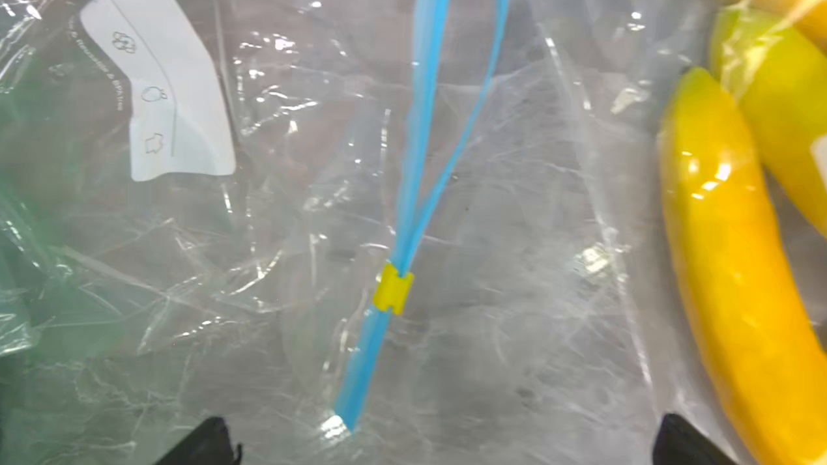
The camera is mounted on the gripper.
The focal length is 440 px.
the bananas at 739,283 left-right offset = Right by 10.1 cm.
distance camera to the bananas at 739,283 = 15.0 cm.
